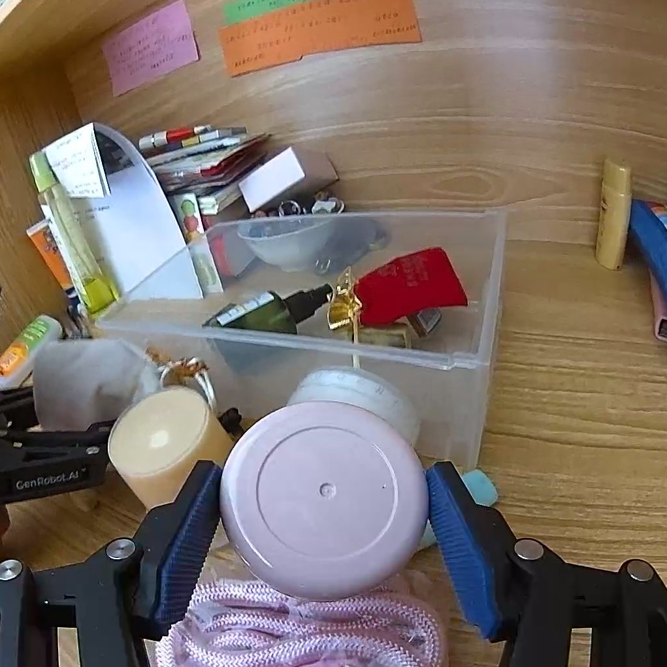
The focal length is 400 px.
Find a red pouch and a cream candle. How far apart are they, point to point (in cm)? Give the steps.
Red pouch: pixel (409, 285), depth ≈ 24.0 cm
Cream candle: pixel (164, 442), depth ≈ 16.4 cm
Difference in the image plane ≈ 14.7 cm
Depth difference = 24.0 − 16.4 = 7.6 cm
Total distance = √(difference in the image plane² + depth difference²) = √(14.7² + 7.6²) = 16.5 cm
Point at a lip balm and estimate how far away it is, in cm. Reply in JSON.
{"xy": [614, 214], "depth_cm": 26.4}
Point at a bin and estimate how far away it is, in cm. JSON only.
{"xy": [458, 393], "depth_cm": 15.8}
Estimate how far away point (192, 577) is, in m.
0.081
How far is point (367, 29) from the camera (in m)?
0.274
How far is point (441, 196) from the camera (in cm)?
36.9
